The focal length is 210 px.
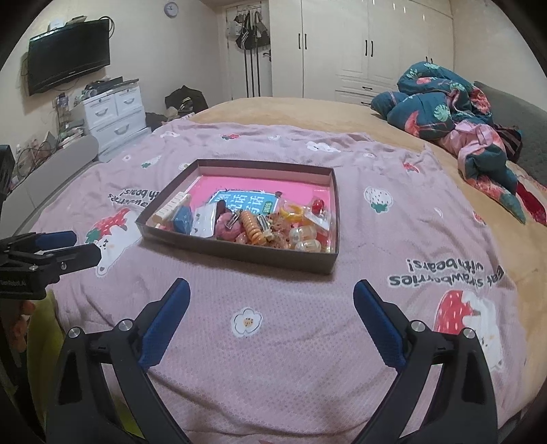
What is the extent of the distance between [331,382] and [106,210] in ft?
1.714

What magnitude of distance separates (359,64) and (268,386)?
2815 mm

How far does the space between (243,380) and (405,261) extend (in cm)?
25.9

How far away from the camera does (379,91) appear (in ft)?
6.279

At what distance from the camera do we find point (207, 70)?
2.360 metres

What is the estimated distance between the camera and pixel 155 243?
0.983 ft

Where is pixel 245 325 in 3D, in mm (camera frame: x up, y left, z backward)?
(-108, 27, -205)

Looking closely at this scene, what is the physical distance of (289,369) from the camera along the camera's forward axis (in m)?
0.163

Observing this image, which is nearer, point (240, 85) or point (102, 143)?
point (102, 143)

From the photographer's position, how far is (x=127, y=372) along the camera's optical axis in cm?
4.0

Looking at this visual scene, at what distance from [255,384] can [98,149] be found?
5.252 ft

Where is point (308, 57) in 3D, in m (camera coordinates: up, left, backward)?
(2.006, -0.439, -1.907)

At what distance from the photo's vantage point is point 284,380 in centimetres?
15.4

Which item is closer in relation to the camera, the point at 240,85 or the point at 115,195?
the point at 115,195

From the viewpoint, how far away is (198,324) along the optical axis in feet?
0.664

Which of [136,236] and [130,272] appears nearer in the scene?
[130,272]

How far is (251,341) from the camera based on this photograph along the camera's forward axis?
189 millimetres

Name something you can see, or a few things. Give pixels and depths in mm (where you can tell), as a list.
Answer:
- orange spiral hair tie (252, 228)
- shallow dark cardboard box (239, 253): 263 mm
- pink strawberry-print blanket (274, 307): 222 mm
- wall TV (68, 56)
- crumpled teal floral quilt (455, 113)
